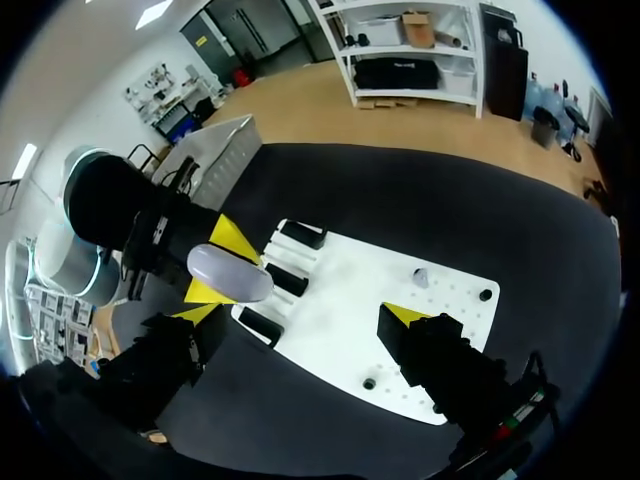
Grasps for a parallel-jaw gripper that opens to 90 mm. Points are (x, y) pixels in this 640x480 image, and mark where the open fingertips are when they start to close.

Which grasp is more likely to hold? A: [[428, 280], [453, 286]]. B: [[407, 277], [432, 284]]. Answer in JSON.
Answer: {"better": "B", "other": "finger_hits_object"}

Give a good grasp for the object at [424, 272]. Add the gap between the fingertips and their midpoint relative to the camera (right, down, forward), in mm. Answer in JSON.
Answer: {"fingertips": [[402, 277], [435, 290]], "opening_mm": 38, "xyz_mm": [111, 51, 187]}

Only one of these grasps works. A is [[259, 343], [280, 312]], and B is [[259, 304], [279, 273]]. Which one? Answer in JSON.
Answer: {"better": "A", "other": "misses"}

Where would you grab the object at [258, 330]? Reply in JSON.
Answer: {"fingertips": [[260, 341], [277, 311]]}

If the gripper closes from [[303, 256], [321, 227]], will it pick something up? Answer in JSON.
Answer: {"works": true}

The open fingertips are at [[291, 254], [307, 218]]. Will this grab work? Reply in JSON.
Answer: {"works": true}

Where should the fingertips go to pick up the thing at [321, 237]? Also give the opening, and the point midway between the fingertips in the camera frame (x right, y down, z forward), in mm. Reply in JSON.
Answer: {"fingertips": [[299, 253], [314, 223]], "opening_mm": 44, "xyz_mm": [-1, 7, 269]}

